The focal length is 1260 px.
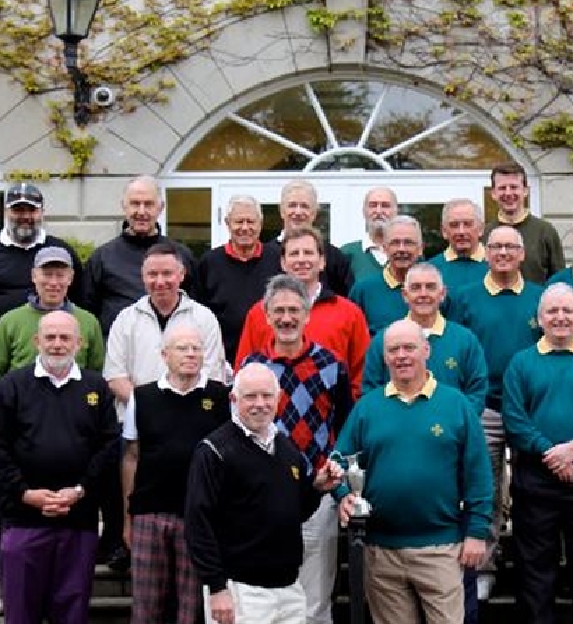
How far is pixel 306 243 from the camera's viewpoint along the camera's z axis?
630 centimetres

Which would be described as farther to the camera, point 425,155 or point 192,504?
point 425,155

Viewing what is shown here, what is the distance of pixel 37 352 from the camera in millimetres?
6597

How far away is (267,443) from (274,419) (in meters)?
0.46

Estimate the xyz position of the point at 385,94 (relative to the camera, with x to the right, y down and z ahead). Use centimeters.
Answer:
(82, -180, 1046)

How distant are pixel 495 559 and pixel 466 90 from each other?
4.63 m

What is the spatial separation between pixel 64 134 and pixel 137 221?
3.39 metres

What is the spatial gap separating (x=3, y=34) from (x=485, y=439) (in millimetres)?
6224

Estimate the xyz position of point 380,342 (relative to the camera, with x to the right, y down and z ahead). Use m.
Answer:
(0.45, 0.15, 5.95)

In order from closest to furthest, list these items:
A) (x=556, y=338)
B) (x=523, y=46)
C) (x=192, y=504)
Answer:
(x=192, y=504) < (x=556, y=338) < (x=523, y=46)

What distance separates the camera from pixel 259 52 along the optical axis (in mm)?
10308

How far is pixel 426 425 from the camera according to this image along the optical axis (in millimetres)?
5596

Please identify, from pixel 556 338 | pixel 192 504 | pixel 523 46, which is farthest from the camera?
pixel 523 46

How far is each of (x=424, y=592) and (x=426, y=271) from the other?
1.53 m

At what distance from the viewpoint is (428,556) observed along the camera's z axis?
5.54 m

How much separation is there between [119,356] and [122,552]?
1.09m

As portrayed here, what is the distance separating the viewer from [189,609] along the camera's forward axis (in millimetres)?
5815

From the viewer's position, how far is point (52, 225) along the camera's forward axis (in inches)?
399

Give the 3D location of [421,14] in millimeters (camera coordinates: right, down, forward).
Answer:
(1093, -2409, 10259)

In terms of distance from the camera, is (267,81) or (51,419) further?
(267,81)

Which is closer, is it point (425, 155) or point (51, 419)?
point (51, 419)

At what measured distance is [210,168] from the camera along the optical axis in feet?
34.4

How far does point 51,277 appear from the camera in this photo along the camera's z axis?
656 centimetres
